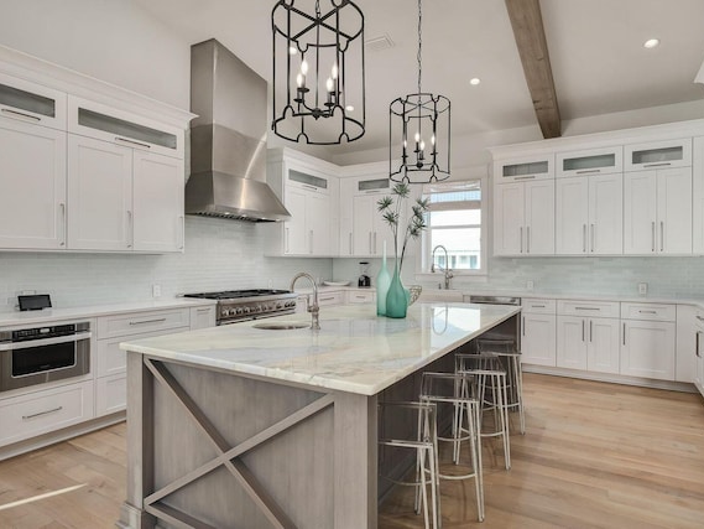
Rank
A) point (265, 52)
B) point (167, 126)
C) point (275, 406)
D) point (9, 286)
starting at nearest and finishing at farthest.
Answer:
point (275, 406) < point (9, 286) < point (167, 126) < point (265, 52)

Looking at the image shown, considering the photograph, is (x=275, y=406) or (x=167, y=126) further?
(x=167, y=126)

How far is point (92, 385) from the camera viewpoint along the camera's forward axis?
3305mm

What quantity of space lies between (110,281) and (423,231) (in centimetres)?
407

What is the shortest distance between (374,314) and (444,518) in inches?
54.5

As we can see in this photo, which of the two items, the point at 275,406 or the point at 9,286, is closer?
the point at 275,406

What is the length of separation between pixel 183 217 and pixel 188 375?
2.61m

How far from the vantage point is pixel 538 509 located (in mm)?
2267

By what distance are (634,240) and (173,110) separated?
4.90 m

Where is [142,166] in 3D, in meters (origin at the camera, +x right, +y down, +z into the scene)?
(-1.85, -0.86, 3.88)

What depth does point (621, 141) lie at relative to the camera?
4.77 meters

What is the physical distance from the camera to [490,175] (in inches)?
229

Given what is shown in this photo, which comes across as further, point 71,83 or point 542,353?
point 542,353

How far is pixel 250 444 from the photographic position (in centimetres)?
178

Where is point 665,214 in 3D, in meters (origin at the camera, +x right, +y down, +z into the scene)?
(3.28, -0.52, 4.56)

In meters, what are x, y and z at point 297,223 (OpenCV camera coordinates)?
(-0.72, -0.54, 5.78)

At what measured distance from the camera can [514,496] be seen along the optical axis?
2400 mm

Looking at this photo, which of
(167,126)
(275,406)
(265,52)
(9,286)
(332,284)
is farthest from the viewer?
(332,284)

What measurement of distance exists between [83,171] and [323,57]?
258cm

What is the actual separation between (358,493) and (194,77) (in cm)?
455

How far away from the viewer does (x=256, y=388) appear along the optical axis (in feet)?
6.00

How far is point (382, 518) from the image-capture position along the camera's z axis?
220 cm

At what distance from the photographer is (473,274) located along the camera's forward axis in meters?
5.93
